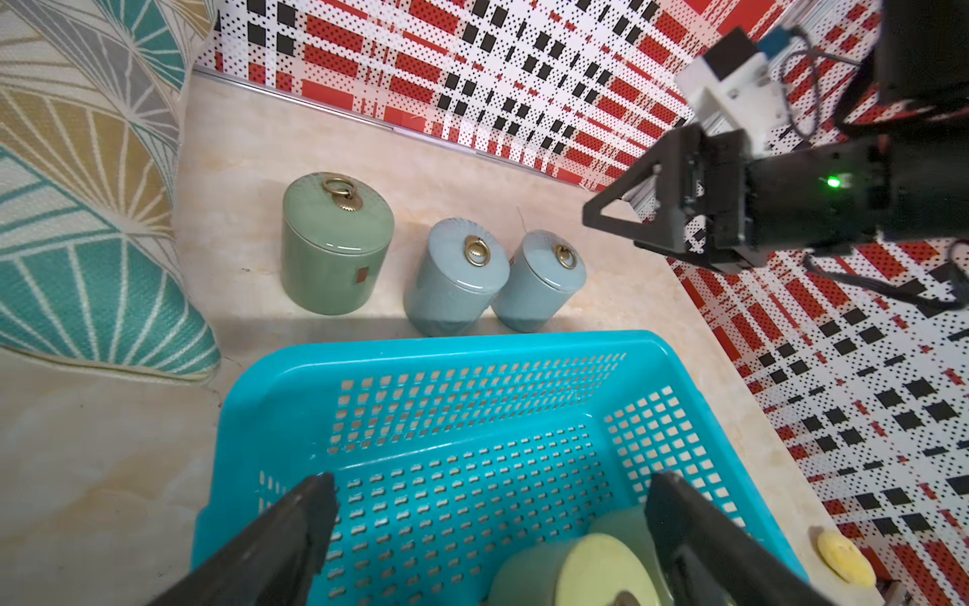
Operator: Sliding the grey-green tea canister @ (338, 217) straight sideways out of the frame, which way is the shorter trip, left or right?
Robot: Left.
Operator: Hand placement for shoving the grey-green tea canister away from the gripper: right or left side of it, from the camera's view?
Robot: Right.
